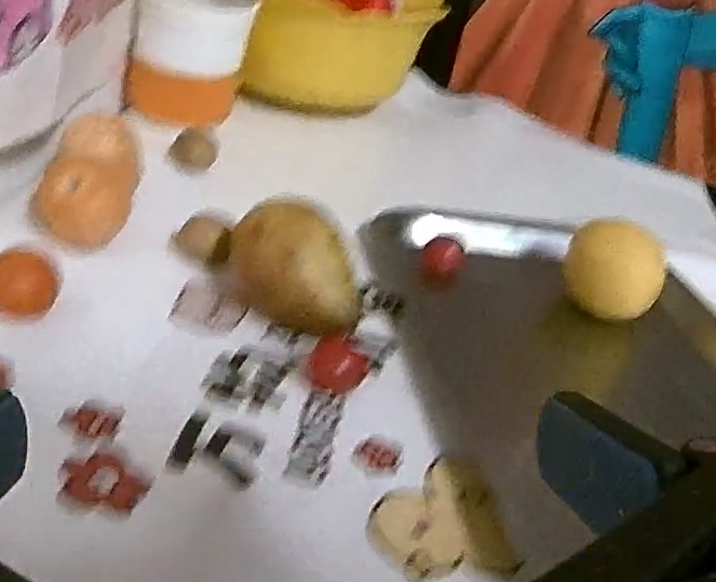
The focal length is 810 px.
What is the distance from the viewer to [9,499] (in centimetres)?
23.8

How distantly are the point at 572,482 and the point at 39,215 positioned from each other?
30.9 centimetres

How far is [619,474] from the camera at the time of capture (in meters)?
0.117

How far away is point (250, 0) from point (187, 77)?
69 millimetres

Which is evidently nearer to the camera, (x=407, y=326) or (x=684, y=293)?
(x=407, y=326)

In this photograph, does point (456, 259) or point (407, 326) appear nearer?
point (407, 326)

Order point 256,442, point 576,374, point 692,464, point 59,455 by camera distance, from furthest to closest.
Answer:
point 576,374 > point 256,442 > point 59,455 > point 692,464

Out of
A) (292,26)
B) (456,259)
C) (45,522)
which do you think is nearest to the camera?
(45,522)

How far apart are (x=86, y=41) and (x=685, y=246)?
45.8 cm

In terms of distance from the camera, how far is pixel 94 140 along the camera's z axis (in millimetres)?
393

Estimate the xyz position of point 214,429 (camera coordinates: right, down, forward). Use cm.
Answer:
(-5.4, 5.3, 29.8)

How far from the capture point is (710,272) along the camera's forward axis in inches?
21.06

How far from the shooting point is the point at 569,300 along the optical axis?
46.0cm

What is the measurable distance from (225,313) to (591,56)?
2.532 feet

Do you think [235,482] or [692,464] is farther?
[235,482]

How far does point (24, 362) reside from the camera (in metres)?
0.297

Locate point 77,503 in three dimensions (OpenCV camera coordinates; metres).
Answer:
(-0.090, 0.072, 0.246)

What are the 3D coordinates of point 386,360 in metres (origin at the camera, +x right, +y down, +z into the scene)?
(0.013, 0.032, 0.367)

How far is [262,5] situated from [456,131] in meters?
0.212

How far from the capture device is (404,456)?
31.1 cm

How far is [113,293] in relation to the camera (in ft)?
1.169

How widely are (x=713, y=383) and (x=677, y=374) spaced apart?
0.023m

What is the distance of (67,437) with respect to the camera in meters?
0.270
